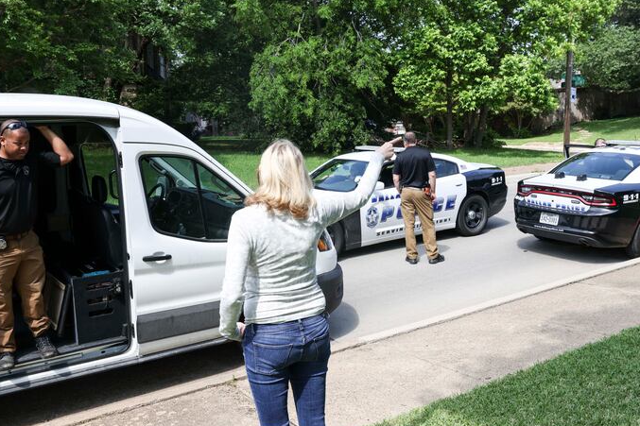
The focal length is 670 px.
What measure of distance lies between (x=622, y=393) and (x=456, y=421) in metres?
1.28

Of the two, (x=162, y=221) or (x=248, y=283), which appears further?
(x=162, y=221)

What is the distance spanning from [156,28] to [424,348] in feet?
80.6

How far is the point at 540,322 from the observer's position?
6.89 m

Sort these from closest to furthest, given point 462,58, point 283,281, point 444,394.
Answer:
point 283,281 < point 444,394 < point 462,58

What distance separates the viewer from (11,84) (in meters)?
21.8

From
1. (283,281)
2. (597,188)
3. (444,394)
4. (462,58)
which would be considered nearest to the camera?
(283,281)

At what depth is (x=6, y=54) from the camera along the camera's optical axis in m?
18.4

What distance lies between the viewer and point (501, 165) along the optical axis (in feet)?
81.4

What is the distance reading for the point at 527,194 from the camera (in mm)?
10263

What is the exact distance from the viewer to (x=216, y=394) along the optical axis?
17.4ft

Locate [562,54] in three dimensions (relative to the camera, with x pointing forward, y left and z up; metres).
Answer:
(28.55, -10.35, 6.76)

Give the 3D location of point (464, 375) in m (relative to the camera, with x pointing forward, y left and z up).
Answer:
(5.56, -1.21, -1.36)

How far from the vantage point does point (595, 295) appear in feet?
25.7

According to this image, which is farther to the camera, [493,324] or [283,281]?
[493,324]

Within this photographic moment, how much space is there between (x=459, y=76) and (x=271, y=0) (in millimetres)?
8635

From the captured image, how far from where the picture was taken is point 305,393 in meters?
3.17

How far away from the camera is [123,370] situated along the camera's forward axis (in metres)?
5.99

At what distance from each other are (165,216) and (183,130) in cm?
3271

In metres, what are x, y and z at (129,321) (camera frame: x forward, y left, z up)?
(5.23, 1.50, -0.85)

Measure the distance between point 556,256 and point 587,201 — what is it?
4.21 feet

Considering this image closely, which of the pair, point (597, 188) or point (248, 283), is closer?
point (248, 283)

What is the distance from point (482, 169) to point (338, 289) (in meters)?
6.15
